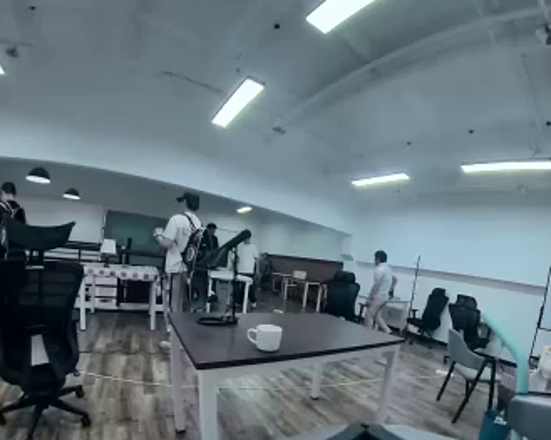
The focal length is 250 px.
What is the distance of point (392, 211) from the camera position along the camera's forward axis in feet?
17.005

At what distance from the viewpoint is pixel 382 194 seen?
5.527 m

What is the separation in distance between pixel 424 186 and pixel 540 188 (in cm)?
210.7

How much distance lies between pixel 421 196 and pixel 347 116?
2241mm

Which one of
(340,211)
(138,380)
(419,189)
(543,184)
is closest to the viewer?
(138,380)

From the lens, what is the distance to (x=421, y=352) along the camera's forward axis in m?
3.056

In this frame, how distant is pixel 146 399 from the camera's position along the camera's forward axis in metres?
1.618

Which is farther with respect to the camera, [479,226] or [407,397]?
[479,226]

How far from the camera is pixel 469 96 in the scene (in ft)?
7.975

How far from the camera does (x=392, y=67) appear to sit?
103.76 inches

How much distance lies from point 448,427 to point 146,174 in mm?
5173

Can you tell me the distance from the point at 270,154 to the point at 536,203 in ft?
15.915

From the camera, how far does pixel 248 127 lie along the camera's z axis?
501.7 cm

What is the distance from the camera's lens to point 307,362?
927 millimetres

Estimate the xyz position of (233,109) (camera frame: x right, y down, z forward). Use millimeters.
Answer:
(-533, -1324, 3233)

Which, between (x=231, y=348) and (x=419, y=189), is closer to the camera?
(x=231, y=348)

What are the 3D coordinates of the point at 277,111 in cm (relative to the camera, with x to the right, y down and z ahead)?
(-3.1, -179.8, 438.8)

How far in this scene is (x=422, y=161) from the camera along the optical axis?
3990mm

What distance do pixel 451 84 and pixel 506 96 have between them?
2.123ft

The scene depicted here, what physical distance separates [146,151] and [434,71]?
13.772 feet

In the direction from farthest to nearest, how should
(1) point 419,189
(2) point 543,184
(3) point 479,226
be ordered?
(1) point 419,189, (3) point 479,226, (2) point 543,184

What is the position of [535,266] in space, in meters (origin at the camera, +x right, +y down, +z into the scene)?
(3.809, 0.427, 2.484)

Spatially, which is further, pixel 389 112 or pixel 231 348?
pixel 389 112
